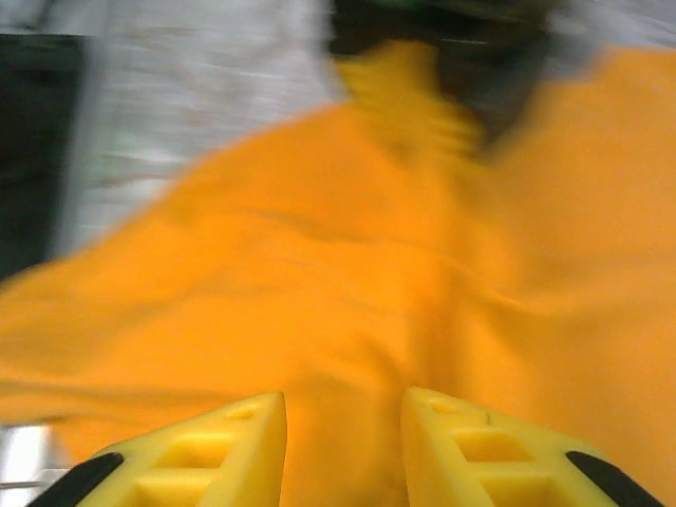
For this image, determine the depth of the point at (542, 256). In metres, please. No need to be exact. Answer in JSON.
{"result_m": 0.23}
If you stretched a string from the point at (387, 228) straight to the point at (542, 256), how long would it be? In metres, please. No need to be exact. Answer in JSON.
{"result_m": 0.09}
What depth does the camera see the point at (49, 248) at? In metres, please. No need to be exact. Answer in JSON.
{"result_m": 0.21}
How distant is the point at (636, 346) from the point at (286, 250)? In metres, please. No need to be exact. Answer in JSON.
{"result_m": 0.19}
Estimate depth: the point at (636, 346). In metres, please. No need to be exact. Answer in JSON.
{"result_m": 0.21}
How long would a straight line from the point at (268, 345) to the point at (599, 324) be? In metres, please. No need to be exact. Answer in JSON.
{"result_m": 0.17}
